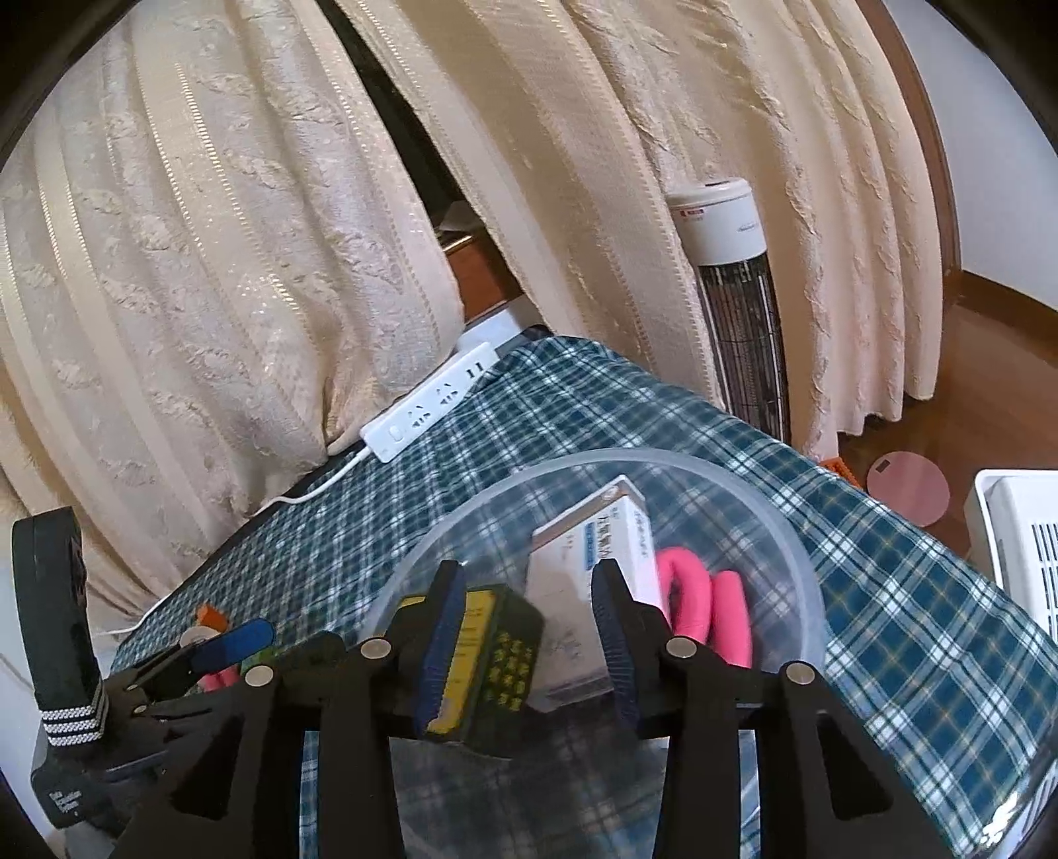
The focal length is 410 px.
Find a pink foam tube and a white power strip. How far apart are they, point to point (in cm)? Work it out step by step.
Pink foam tube: pixel (732, 639), depth ≈ 13.8 cm
White power strip: pixel (442, 392), depth ≈ 46.6 cm
Difference across the image ≈ 24.2 cm
Depth difference = 46.6 − 13.8 = 32.8 cm
Straight-line distance = √(difference across the image² + depth difference²) = √(24.2² + 32.8²) = 40.8 cm
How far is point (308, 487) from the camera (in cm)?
52.0
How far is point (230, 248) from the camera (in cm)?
33.9
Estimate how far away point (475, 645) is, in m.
0.137
